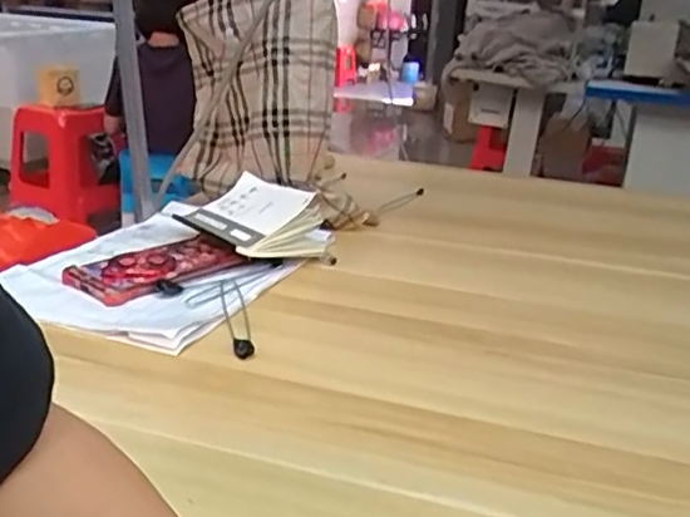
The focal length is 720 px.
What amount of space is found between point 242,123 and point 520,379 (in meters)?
0.420

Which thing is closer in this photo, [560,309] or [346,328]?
[346,328]

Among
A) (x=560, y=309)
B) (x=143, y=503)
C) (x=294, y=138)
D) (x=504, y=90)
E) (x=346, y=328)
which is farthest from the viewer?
(x=504, y=90)

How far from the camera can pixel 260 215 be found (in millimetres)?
710

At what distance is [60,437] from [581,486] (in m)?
0.275

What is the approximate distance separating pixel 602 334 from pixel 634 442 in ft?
0.500

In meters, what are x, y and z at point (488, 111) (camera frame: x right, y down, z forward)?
(0.541, -0.556, 2.712)

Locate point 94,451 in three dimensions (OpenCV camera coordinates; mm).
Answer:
(-99, 76, 286)

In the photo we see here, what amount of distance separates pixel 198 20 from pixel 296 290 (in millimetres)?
344

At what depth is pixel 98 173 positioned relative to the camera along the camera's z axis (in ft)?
9.096

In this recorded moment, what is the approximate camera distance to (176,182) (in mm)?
846

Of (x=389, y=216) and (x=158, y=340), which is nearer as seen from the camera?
(x=158, y=340)

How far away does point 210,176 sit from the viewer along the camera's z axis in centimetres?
82.1

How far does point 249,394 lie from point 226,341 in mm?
67

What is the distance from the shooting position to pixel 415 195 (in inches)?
38.56

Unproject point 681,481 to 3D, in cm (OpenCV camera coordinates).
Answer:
(19.2, 12.7, 40.9)

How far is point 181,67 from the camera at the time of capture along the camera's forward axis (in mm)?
2481

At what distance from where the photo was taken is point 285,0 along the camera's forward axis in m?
0.733

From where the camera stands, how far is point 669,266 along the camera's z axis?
78.0 centimetres

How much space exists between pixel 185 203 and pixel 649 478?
563 mm

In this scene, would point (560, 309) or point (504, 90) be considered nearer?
point (560, 309)

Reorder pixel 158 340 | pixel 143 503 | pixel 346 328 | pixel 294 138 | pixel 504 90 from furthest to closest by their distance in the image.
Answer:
1. pixel 504 90
2. pixel 294 138
3. pixel 346 328
4. pixel 158 340
5. pixel 143 503

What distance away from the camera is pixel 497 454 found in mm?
424
